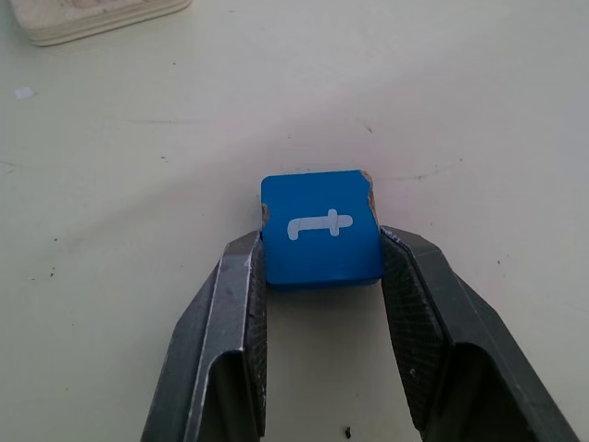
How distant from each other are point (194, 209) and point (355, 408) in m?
0.07

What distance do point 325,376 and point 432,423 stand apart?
0.091 ft

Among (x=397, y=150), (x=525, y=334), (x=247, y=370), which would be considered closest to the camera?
(x=247, y=370)

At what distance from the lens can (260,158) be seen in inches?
4.58

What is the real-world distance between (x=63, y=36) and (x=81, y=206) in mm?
67

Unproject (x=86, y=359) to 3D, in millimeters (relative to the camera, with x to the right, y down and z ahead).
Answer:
(-53, 35, 91)

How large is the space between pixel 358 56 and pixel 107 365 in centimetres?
12.7

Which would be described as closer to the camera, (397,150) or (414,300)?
(414,300)

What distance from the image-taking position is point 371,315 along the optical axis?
9.9cm

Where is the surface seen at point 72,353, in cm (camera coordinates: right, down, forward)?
(-5.7, 3.4, 9.2)

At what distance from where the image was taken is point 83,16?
128 mm

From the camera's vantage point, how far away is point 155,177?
4.41 inches

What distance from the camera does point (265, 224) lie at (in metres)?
0.10

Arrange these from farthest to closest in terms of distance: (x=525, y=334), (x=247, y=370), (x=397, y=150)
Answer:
(x=397, y=150), (x=525, y=334), (x=247, y=370)

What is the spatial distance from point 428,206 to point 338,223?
0.109 ft

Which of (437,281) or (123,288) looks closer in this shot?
(437,281)

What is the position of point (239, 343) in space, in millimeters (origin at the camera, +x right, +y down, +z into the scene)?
(-9, 20, 60)

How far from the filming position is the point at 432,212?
0.11 meters

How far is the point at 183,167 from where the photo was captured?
0.11 metres

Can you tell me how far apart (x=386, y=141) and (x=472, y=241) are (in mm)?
41

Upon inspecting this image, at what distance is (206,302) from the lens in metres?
0.07

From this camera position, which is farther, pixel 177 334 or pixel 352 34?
pixel 352 34

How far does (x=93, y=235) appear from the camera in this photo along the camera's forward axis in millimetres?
104
